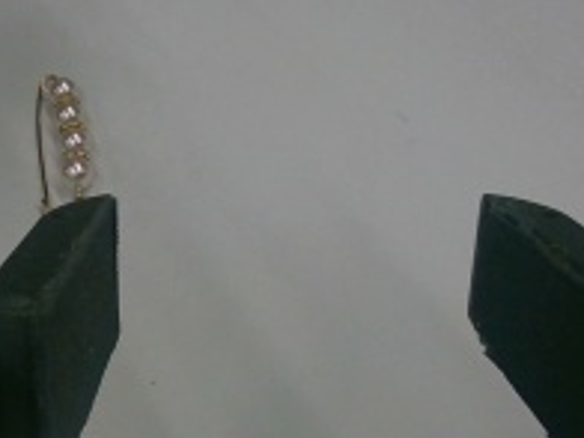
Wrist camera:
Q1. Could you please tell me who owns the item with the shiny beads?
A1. I'm sorry, but the photo doesn't show who owns it, so I can't tell.

Q2. Say whether the brooch at <67, 141> sits closer to the lens than point <207, 370> does. Return JSON.
A2. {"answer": false}

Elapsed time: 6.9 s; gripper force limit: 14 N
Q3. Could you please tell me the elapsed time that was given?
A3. 6.9 s

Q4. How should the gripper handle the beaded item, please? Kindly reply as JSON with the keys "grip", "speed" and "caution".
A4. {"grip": "light", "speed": "slow", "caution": "Avoid bending the thin metal wire or squeezing the beads hard."}

Q5. Taking depth into account, what's the distance between the brooch at <67, 141> and point <159, 105>? Give it in cm. A rough figure will do. Return JSON.
A5. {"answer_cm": 4}

Q6. Distance of point <290, 141> from the lens? Give it in cm. A rough figure will do. Return JSON.
A6. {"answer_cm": 25}

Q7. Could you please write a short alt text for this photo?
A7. A pin decorated with pearl-like beads lies on a plain pale surface, beyond the left of two dark gripper fingers.

